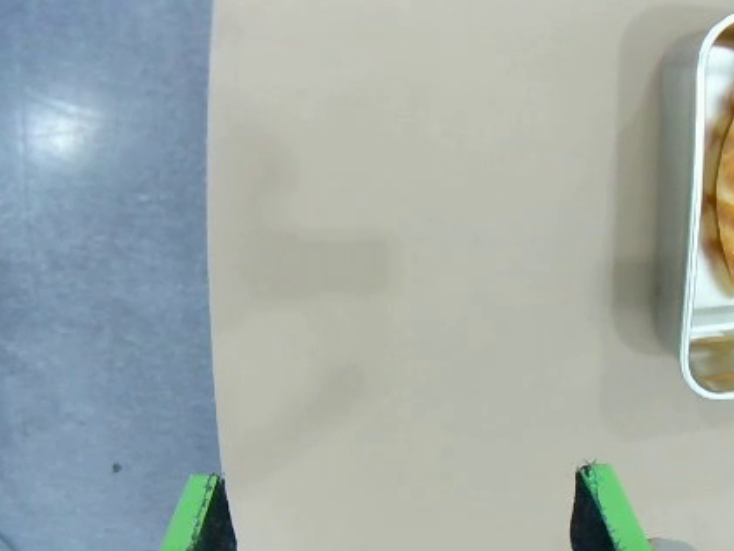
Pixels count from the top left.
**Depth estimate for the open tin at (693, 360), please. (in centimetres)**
Around 31.4 centimeters.

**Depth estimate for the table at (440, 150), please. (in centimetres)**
Around 30.1 centimeters.

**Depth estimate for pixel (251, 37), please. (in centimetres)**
Around 28.5 centimeters.

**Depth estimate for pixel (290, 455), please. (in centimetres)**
Around 35.1 centimeters.

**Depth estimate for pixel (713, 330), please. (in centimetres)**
Around 32.7 centimeters.

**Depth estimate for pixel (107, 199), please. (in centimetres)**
Around 117.8 centimeters.

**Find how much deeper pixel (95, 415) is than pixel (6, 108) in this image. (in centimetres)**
It's 19.2 centimeters deeper.

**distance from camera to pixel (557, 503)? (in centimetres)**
Depth: 36.5 centimeters.

